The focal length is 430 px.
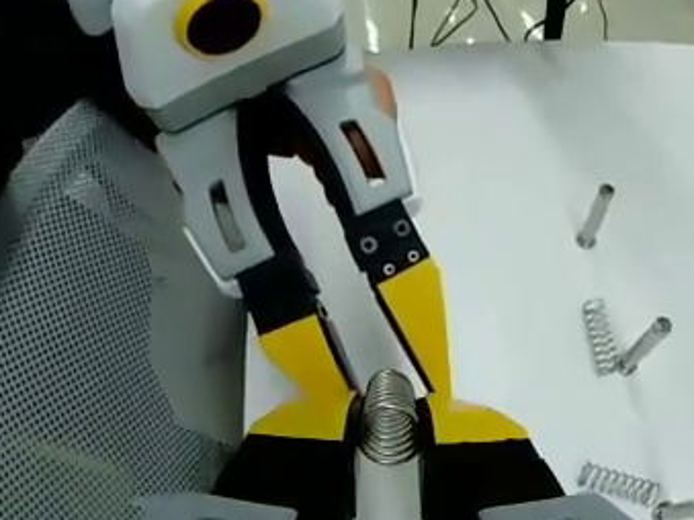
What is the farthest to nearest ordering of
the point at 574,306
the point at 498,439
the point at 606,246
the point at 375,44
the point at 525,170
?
1. the point at 375,44
2. the point at 525,170
3. the point at 606,246
4. the point at 574,306
5. the point at 498,439

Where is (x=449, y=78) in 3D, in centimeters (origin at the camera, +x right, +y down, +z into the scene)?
(11.5, -20.4, 45.1)

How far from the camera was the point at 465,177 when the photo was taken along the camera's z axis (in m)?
0.357

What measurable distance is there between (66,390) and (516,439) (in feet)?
0.692

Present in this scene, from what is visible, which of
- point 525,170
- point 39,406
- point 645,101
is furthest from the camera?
point 645,101

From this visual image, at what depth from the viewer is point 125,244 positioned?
24.5cm

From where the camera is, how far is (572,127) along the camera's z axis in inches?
14.86

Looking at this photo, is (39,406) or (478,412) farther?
(39,406)

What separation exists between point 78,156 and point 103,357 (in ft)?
0.387

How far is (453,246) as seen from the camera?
0.317 m

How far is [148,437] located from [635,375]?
30.3 centimetres

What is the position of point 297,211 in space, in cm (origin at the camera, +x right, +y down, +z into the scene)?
(-4.1, -4.0, 36.0)

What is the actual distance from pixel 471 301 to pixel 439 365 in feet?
0.534

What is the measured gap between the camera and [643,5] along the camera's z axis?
2196mm

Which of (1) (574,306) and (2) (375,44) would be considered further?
(2) (375,44)

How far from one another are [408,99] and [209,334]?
31.0 cm

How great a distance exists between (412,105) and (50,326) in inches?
15.14

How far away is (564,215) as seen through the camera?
31.8 centimetres

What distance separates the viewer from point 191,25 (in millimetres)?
100

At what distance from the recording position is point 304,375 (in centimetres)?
13.6

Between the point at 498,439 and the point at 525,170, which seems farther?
the point at 525,170

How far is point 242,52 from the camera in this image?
12.0cm

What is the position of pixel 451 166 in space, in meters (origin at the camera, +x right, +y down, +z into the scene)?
(0.091, -0.081, 0.367)
